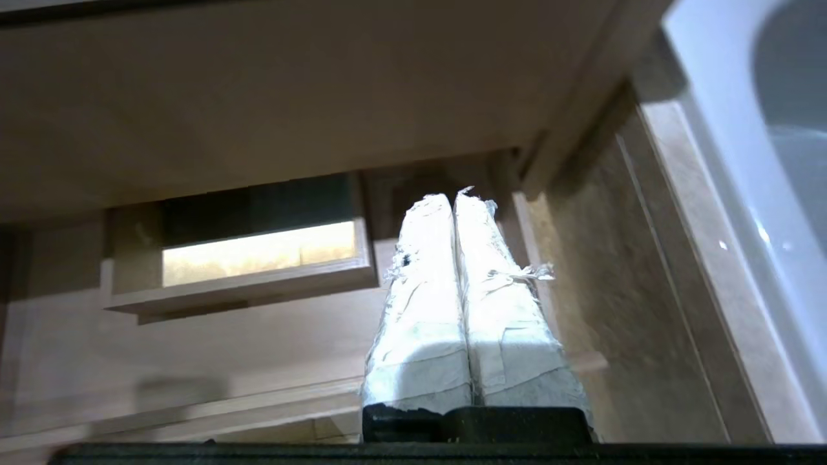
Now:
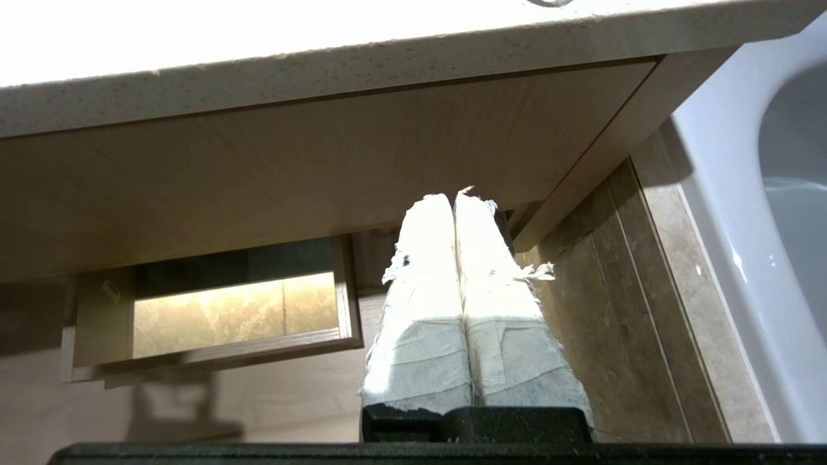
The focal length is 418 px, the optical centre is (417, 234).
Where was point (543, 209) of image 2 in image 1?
[549, 142]
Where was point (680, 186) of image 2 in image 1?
[677, 103]
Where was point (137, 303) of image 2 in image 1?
[165, 252]
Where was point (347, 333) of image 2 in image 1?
[364, 263]
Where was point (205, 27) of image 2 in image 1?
out of view
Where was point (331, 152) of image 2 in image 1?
[355, 47]
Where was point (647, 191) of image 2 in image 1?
[644, 106]
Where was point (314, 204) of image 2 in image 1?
[337, 118]
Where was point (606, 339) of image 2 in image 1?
[611, 266]
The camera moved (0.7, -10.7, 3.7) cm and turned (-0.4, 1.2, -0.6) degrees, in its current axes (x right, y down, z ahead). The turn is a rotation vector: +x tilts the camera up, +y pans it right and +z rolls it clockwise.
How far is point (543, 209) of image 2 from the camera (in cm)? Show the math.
Match in image 1: (549, 142)
Lens distortion: small
With the camera's turn undone = (549, 142) rotated by (0.4, -1.2, 0.6) degrees = (541, 141)
Shift in y = 141 − 209 = -68 px
Pixels from centre = 141 − 234 = -93 px
Depth = (focal length × move down − pixels from centre × move ahead) ÷ shift = (418 × (-10.7) − (-93) × 3.7) ÷ (-68) = (-4472.6 − (-344.1)) ÷ (-68) = -4128.5 ÷ (-68) = 60.7 cm
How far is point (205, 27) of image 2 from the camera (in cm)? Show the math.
Match in image 1: out of view, so can't triangulate
Estimated depth ≈ 20.6 cm
